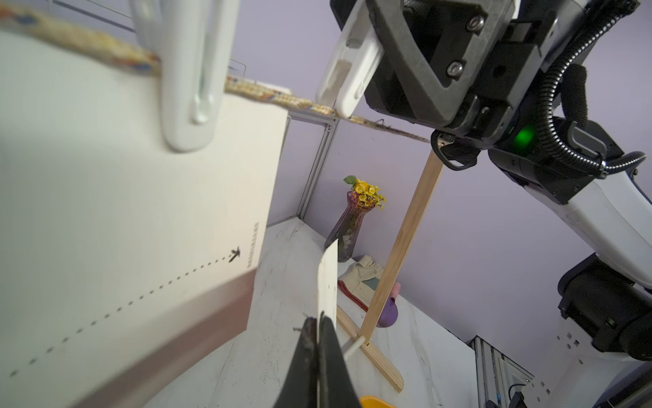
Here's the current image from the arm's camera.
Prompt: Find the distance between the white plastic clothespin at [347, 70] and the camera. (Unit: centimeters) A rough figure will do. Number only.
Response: 11

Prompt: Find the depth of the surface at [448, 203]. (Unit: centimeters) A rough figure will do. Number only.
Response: 69

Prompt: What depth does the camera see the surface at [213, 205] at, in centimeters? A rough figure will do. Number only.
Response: 9

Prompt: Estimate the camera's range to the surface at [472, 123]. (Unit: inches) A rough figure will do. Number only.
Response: 6

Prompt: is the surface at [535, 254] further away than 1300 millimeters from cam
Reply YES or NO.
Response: NO

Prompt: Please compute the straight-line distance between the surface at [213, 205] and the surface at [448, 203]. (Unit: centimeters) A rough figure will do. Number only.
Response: 74

